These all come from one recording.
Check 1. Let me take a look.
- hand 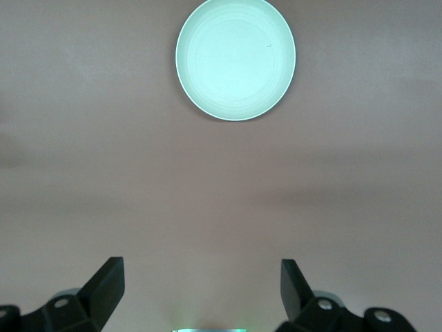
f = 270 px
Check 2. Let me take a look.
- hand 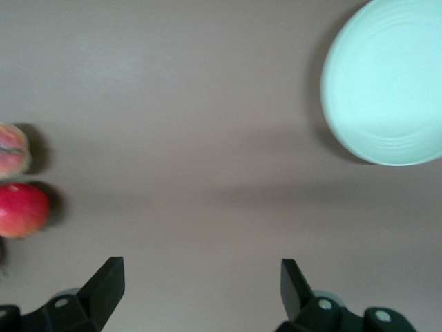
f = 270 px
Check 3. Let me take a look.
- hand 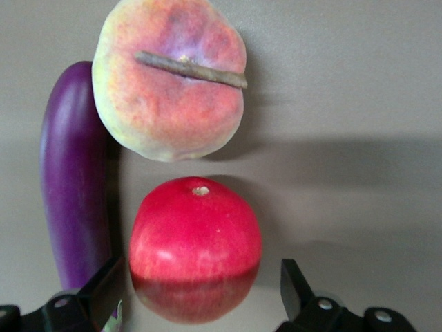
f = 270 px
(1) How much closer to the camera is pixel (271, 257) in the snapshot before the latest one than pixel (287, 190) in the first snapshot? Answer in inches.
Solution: 5.7in
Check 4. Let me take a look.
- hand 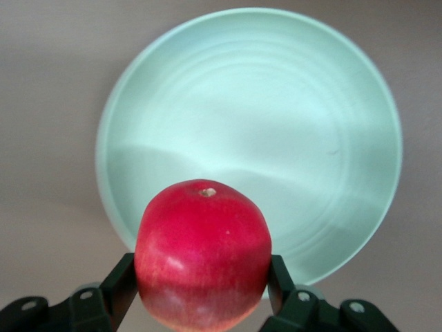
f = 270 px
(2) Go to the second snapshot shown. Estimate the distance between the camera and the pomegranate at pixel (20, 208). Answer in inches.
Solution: 14.6in
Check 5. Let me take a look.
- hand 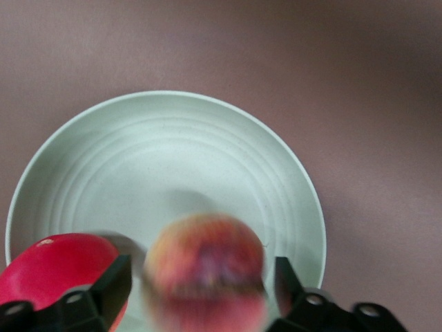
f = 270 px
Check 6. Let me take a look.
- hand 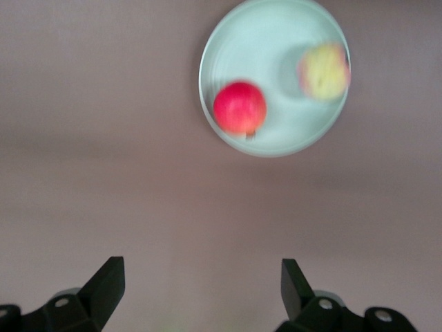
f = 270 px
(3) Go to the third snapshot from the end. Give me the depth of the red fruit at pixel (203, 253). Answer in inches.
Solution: 4.5in
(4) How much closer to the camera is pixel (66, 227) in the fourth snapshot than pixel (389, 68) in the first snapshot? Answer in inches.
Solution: 10.8in
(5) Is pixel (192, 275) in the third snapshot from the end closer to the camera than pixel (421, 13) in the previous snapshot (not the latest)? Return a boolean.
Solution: True
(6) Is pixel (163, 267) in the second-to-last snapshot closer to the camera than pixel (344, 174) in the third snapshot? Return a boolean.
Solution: True
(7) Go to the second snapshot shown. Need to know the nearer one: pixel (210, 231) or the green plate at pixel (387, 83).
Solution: The green plate at pixel (387, 83)
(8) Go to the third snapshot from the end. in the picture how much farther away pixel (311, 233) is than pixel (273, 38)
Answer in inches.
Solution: 1.9in
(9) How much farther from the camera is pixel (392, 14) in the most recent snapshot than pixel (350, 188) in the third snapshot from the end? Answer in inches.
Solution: 6.6in
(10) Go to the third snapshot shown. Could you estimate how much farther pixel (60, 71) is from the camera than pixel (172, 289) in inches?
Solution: 2.9in
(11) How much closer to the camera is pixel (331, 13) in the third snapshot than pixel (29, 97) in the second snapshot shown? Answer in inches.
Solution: 9.6in
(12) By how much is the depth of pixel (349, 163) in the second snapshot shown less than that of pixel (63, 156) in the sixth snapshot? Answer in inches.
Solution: 2.6in
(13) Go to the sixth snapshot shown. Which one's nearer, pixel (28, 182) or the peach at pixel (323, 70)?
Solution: The peach at pixel (323, 70)
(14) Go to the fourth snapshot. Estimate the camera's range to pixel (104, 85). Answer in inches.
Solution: 8.3in
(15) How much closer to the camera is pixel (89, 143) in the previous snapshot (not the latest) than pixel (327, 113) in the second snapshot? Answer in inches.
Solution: 6.6in
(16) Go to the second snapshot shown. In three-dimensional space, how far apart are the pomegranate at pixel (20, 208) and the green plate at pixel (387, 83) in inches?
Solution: 21.1in
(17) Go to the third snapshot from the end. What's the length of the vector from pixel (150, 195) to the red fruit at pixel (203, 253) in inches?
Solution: 5.0in
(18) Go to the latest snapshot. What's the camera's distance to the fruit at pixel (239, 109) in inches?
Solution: 14.4in
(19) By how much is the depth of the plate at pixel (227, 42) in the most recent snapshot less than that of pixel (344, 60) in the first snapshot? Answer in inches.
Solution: 5.0in
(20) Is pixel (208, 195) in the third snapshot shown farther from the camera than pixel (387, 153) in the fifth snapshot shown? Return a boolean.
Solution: False
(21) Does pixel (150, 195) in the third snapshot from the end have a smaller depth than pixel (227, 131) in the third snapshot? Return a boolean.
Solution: False
